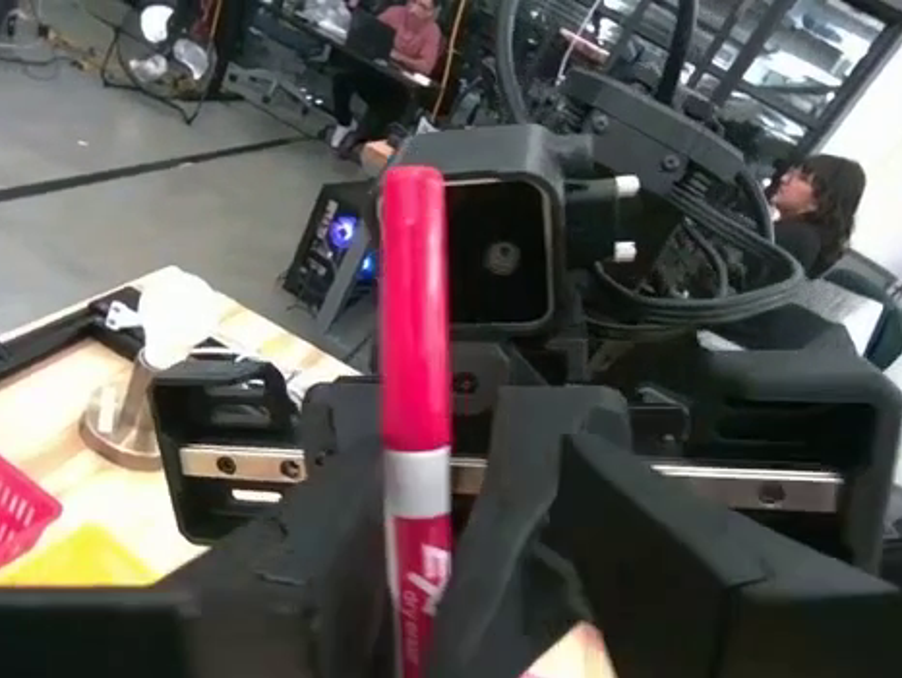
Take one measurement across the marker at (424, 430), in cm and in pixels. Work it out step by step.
Real span ≈ 1.2 cm
Endpoints: (382, 432), (451, 430)
Span in the image = sqrt((451 - 382)^2 + (432 - 430)^2) = 69 px
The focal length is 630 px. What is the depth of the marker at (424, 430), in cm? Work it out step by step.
Depth = focal length * real span / span in the image = 630 * 1.2 / 69 = 11.0 cm
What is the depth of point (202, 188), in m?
3.26
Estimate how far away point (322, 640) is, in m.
0.06
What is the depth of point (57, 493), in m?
0.45
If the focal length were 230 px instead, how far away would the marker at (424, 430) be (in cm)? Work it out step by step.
Depth = focal length * real span / span in the image = 230 * 1.2 / 69 = 4.0 cm
